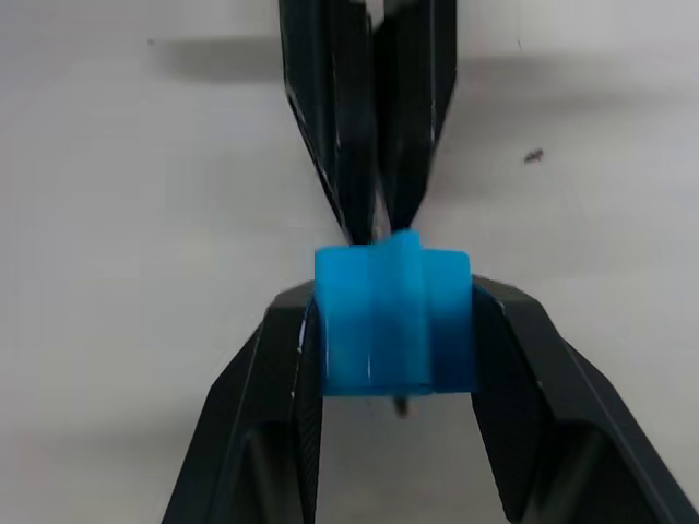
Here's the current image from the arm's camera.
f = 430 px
Of the two, the surface at <493, 204> and the blue block at <393, 322>, which one is farther back? the surface at <493, 204>
